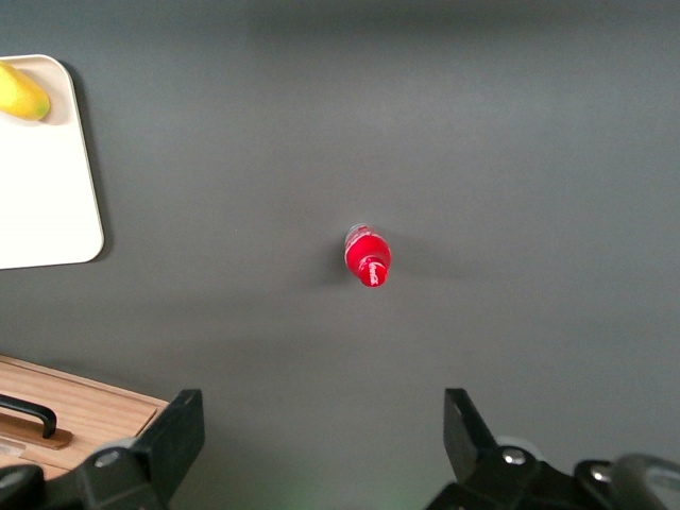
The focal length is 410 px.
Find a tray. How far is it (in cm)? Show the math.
Location: (43, 181)
Edges: (52, 58), (52, 265)
Apparent size = 265 − 58 = 207 px
Actual size ≈ 27.1 cm
Depth = focal length × actual size ÷ apparent size = 410 × 27.1 ÷ 207 = 53.7 cm
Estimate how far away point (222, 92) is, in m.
0.531
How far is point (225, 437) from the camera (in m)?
0.629
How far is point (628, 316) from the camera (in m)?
0.607
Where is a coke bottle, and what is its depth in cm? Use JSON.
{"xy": [369, 259], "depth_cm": 39.9}
